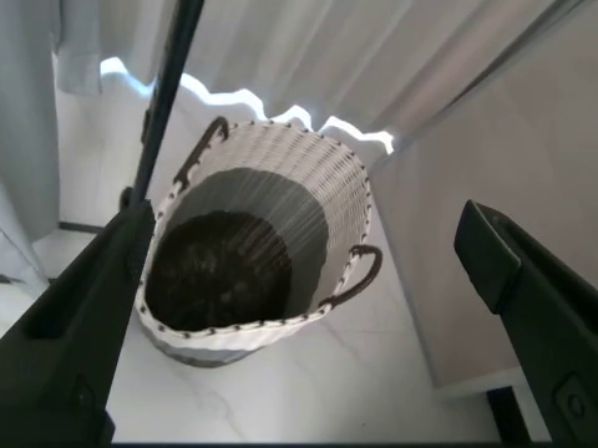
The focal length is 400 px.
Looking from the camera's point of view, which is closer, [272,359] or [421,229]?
[272,359]

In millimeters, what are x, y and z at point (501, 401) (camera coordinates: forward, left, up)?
(1238, -606, -533)

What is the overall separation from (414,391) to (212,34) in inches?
46.64

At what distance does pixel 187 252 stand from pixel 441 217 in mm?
773

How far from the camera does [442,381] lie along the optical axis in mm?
1182

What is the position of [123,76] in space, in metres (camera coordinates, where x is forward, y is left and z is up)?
(1.202, 0.537, 0.453)

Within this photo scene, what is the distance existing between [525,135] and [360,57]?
1.728 ft

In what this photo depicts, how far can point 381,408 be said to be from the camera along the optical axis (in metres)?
1.086

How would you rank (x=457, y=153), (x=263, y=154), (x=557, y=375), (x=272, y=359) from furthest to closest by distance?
1. (x=457, y=153)
2. (x=272, y=359)
3. (x=263, y=154)
4. (x=557, y=375)

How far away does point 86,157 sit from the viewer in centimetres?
102.7

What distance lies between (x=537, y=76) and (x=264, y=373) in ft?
3.455

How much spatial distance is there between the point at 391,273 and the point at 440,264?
160 millimetres

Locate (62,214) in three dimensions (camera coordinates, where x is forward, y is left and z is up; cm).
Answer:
(93.0, 56.5, 2.2)

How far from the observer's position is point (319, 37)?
47.12 inches

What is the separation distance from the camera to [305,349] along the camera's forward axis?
106.2 centimetres

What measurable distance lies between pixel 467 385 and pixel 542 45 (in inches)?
36.87

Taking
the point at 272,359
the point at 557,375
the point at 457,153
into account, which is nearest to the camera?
the point at 557,375

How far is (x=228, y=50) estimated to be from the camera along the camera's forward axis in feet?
3.966

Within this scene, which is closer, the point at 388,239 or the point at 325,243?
the point at 325,243

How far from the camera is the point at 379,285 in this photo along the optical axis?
1.291 metres

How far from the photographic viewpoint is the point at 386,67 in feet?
4.404

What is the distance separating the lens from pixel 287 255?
99.6cm

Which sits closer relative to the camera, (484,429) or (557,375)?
(557,375)
